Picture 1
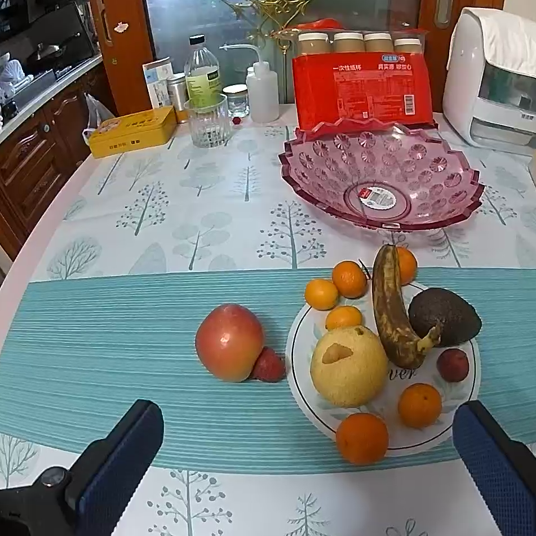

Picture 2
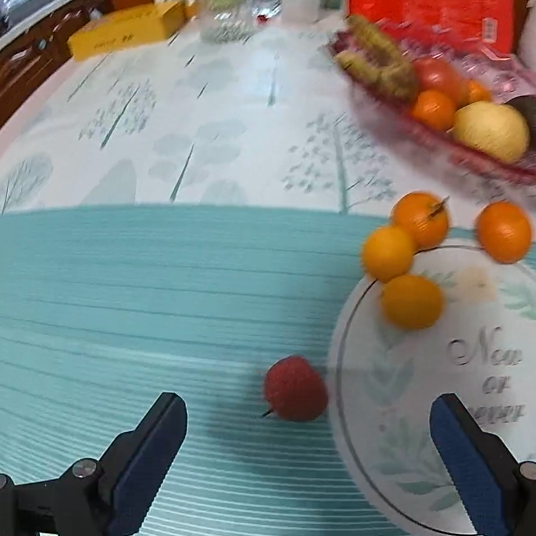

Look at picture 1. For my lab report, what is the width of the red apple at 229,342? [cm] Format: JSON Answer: {"estimate_cm": 6.0}
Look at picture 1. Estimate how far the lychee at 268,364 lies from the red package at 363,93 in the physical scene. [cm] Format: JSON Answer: {"estimate_cm": 51.5}
